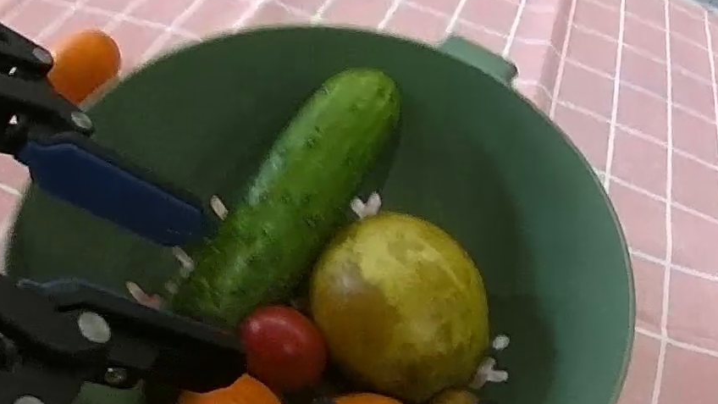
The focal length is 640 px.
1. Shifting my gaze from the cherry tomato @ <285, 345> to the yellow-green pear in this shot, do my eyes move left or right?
right
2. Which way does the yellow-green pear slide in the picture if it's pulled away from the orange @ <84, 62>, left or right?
right
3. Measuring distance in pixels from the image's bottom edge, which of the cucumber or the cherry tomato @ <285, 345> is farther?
the cucumber
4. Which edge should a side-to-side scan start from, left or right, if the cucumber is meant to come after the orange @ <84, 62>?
left
